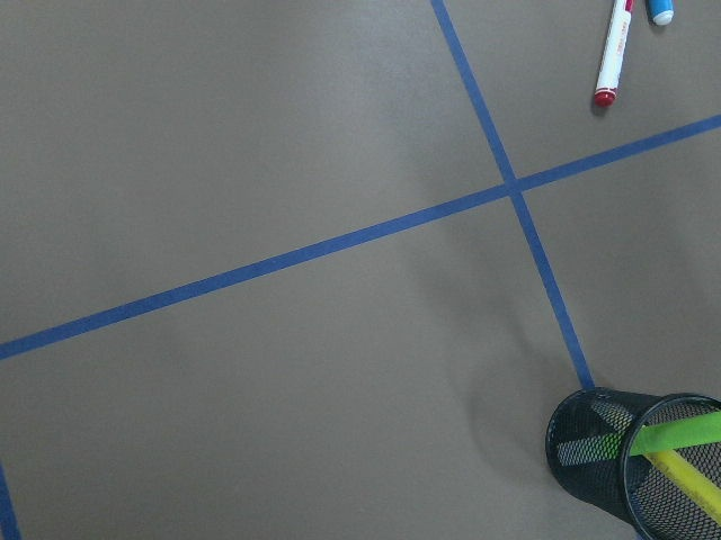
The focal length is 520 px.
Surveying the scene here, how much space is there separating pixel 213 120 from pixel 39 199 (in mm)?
131

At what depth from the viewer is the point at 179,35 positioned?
38.8cm

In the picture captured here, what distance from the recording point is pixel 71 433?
1.121 feet

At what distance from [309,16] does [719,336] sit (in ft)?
1.323

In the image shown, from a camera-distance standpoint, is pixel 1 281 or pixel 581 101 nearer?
pixel 1 281

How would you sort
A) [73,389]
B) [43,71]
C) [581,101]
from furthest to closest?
[581,101] > [43,71] > [73,389]

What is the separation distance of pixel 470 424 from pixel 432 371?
4.6cm

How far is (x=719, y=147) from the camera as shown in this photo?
0.428 metres

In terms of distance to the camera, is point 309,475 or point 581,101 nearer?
point 309,475

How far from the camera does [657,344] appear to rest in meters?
0.397

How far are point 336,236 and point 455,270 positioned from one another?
0.092m

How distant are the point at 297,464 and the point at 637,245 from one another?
30.3cm

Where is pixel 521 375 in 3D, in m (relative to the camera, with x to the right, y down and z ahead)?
(0.117, 0.075, 0.382)

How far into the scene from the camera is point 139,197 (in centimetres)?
36.8

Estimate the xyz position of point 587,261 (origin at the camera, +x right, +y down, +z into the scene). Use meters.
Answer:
(0.174, -0.008, 0.400)

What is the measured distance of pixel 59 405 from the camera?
1.126ft

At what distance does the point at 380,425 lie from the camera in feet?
1.197

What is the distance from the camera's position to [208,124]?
38.2 cm

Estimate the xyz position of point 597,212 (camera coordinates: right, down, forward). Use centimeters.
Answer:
(18.5, -4.7, 40.7)

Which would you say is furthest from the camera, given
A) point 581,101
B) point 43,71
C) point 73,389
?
point 581,101

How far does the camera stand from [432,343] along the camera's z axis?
14.85 inches

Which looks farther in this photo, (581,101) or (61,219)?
(581,101)

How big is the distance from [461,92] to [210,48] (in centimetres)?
19.4
